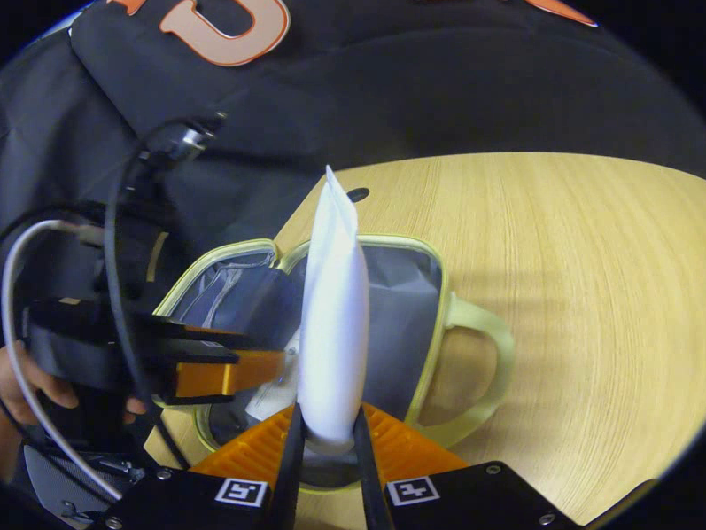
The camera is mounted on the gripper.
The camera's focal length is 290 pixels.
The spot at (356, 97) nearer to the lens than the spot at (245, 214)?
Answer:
Yep.
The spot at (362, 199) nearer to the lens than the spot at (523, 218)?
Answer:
Nope.
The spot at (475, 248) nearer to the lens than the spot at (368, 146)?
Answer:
Yep.
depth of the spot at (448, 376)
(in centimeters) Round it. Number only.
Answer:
26
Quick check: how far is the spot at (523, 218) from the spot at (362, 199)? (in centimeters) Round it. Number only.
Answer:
29
